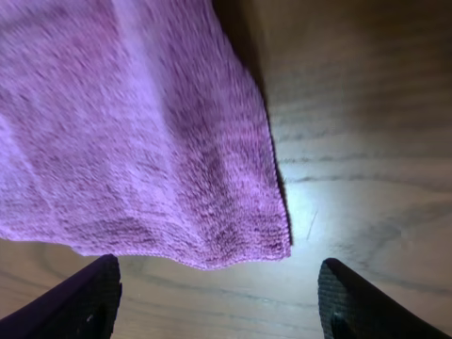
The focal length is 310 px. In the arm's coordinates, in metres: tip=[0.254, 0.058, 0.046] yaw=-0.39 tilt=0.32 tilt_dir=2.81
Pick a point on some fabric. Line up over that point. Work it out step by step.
Fabric: at (95, 150)
Where the gripper would land: (255, 194)
Gap right in the image ≈ -0.094 m
Gap up in the image ≈ 0.007 m
Image right, in the arm's axes = (cos(yaw), sin(yaw)) = (cos(-0.39), sin(-0.39)) = (0.925, -0.380)
Image up, in the arm's axes = (-sin(yaw), cos(yaw)) = (0.380, 0.925)
Move = gap right * image right + gap up * image up = -0.094 * (0.925, -0.380) + 0.007 * (0.380, 0.925) = (-0.084, 0.042) m
New position = tip + move = (0.254, 0.058) + (-0.084, 0.042) = (0.170, 0.100) m
Distance to move = sqrt((-0.084)^2 + 0.042^2) = 0.094 m
Lined up before moving (within 0.02 m)? 0.094 >= 0.02, so no
